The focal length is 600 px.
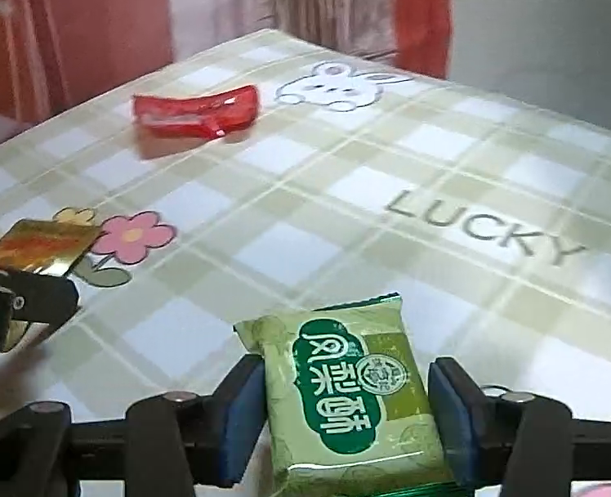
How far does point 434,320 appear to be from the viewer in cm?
22.0

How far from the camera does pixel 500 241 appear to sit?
0.832ft

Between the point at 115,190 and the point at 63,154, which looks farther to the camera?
the point at 63,154

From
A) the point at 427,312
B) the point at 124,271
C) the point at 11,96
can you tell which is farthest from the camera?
the point at 11,96

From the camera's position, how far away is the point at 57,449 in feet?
0.256

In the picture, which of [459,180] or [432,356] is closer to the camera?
[432,356]

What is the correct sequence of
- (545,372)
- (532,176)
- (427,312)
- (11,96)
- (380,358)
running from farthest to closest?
(11,96)
(532,176)
(427,312)
(545,372)
(380,358)

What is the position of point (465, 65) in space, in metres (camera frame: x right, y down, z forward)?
(0.294, -0.338, 1.076)

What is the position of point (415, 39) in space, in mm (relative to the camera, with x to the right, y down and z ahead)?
(131, -252, 705)

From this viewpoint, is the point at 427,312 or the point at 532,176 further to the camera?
the point at 532,176

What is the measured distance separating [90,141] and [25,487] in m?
0.335

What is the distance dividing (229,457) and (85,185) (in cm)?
26.1

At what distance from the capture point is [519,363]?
0.652ft

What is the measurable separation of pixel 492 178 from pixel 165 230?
6.37 inches

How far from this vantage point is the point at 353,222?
0.904 ft

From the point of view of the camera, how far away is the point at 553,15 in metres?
1.021

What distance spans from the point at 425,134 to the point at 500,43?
83.0 cm

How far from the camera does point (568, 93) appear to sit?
44.05 inches

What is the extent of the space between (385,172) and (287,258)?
0.081 m

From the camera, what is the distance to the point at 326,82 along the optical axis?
1.352 ft

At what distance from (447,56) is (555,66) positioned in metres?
0.461

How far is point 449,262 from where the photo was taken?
246 millimetres

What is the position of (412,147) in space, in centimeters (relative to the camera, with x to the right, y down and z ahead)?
(5.8, -5.5, 32.8)
